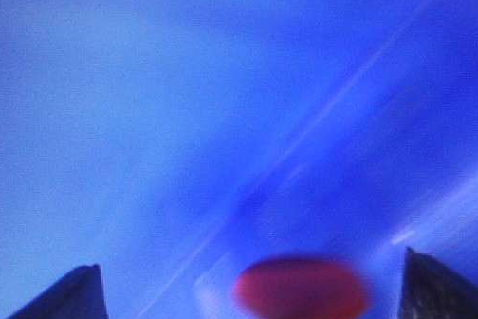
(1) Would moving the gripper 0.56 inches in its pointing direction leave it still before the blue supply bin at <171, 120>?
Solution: Yes.
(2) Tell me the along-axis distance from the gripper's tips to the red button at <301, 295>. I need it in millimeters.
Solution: 11 millimeters.
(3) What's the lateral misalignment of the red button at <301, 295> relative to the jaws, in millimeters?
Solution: 13 millimeters to the right.
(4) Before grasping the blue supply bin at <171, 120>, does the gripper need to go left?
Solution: Yes.
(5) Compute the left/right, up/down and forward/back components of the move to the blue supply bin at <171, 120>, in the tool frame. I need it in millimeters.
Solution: 23 millimeters to the left, 38 millimeters up, 27 millimeters forward.
